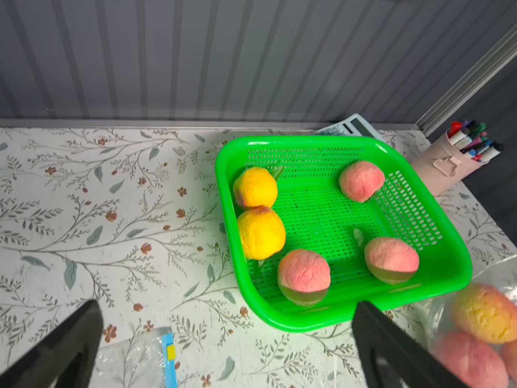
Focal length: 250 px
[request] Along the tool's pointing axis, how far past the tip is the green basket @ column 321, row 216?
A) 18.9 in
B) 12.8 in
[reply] B
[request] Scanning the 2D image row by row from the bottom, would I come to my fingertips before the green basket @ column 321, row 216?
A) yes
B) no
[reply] A
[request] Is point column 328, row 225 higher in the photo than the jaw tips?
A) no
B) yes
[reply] B
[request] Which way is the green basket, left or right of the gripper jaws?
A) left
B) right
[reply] B
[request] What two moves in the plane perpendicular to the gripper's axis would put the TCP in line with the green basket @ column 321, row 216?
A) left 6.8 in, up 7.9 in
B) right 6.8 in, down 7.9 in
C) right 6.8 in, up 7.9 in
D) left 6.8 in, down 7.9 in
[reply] B
